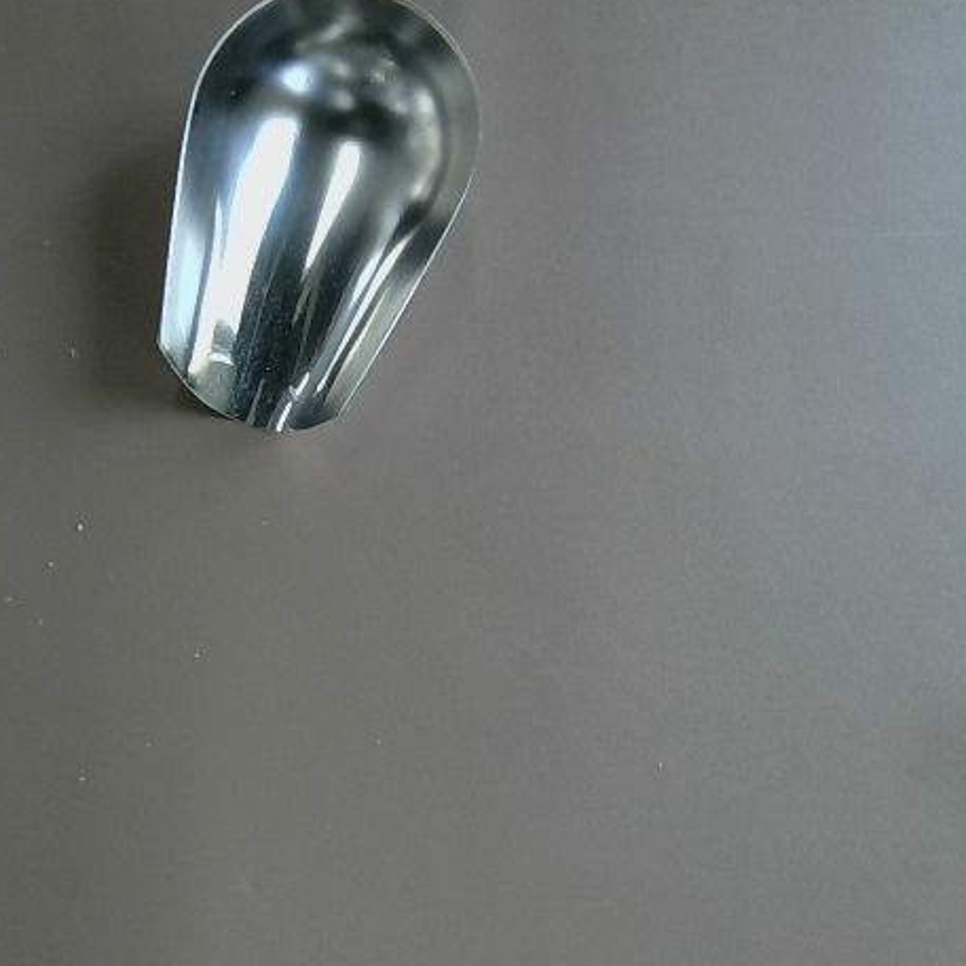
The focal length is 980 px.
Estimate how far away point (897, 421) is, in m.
0.355
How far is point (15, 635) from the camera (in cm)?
34.5
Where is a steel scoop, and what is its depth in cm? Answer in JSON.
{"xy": [330, 146], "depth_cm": 34.4}
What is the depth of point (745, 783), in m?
0.340
